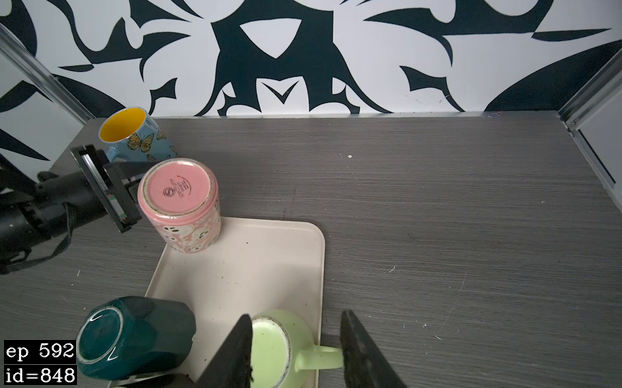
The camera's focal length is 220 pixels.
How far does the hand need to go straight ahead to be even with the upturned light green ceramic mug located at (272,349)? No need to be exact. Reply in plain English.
The upturned light green ceramic mug located at (272,349): 2 in.
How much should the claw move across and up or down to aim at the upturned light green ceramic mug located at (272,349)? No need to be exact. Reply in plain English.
I'd say 1 in left and 5 in down.
